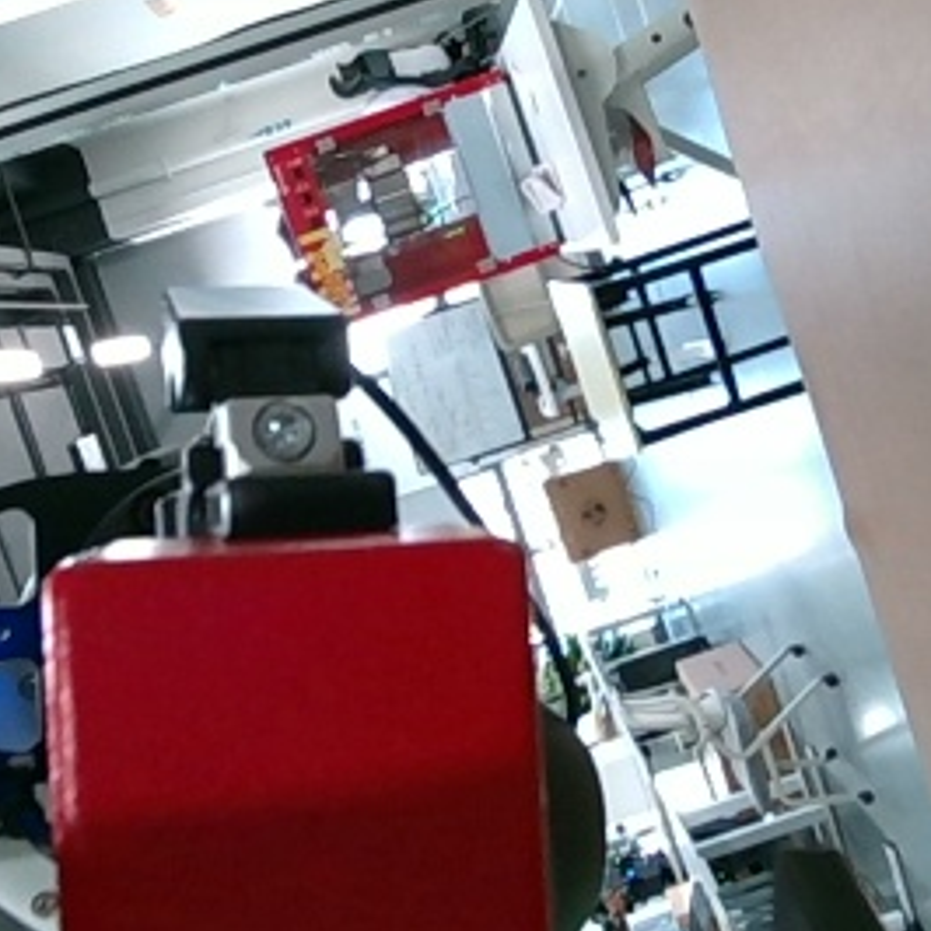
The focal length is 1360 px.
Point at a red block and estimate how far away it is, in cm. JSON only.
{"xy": [292, 726], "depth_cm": 17.1}
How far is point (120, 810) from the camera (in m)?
0.17
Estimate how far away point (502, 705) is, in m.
0.18
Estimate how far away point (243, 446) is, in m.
0.22
